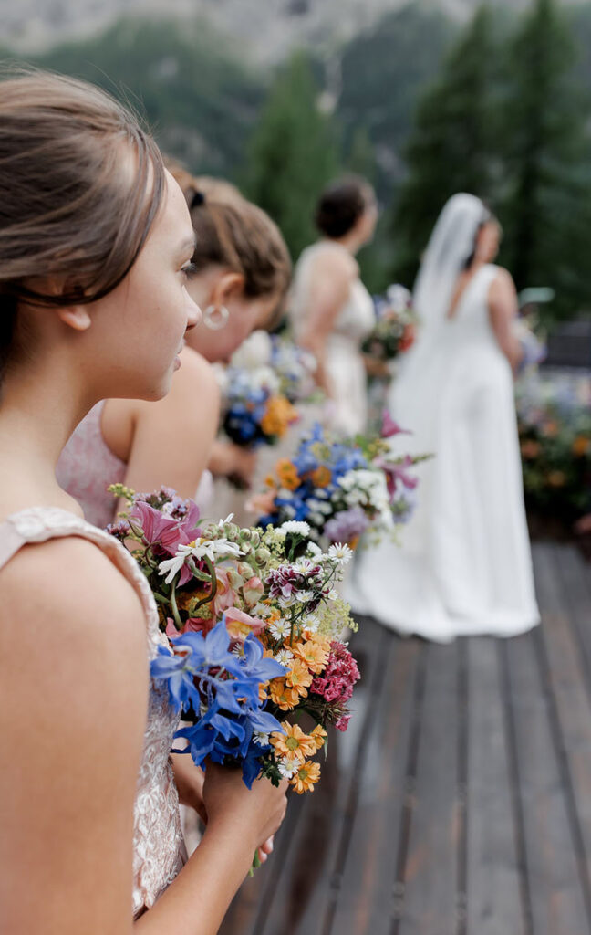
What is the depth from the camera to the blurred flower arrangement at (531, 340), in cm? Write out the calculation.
Opposite edges: (520, 313), (523, 373)
Physical size parallel to the image plane: about 37.9 cm
Size in the image = sqrt((523 - 520)^2 + (373 - 313)^2) = 60 px
Focal length: about 770 px
Depth = focal length * physical size / size in the image = 770 * 37.9 / 60 = 486.4 cm
